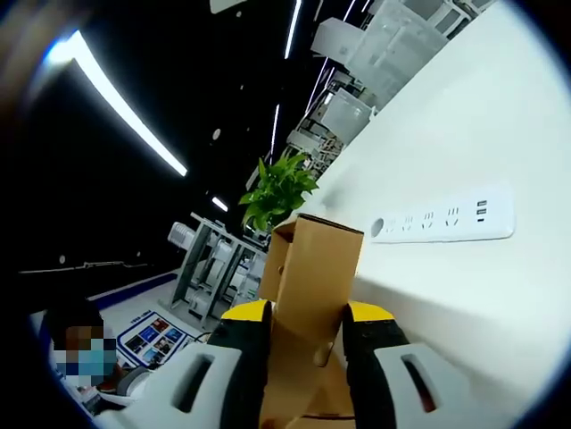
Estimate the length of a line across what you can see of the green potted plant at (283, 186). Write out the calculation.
Physical size ≈ 28.7 cm
Edges: (240, 203), (311, 176)
Apparent size = √((311 − 240)² + (203 − 176)²) = 76 px
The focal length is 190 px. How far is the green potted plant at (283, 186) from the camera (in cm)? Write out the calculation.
Depth = focal length × physical size / apparent size = 190 × 28.7 / 76 = 71.8 cm
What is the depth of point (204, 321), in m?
2.181
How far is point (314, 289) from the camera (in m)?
0.095
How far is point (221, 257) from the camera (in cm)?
246.5
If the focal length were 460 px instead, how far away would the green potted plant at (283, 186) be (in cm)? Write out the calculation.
Depth = focal length × physical size / apparent size = 460 × 28.7 / 76 = 173.7 cm
